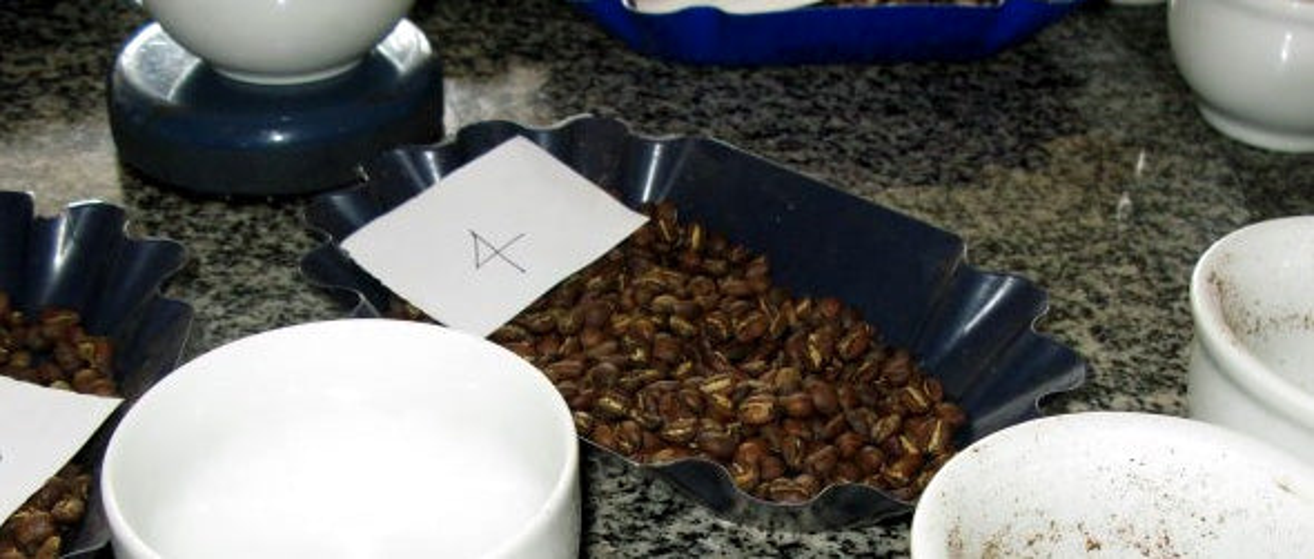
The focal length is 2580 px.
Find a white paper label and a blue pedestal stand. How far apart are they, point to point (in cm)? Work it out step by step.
White paper label: at (491, 237), depth ≈ 71.3 cm
Blue pedestal stand: at (270, 119), depth ≈ 73.7 cm
Gap in the image plane ≈ 7.3 cm
Depth gap = 73.7 - 71.3 = 2.4 cm
Total distance = sqrt(gap in the image plane^2 + depth gap^2) = sqrt(7.3^2 + 2.4^2) = 7.7 cm
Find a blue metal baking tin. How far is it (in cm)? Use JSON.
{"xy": [802, 259], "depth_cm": 70.3}
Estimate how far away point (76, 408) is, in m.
0.627
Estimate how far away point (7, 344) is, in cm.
66.2
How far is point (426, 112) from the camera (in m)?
0.761
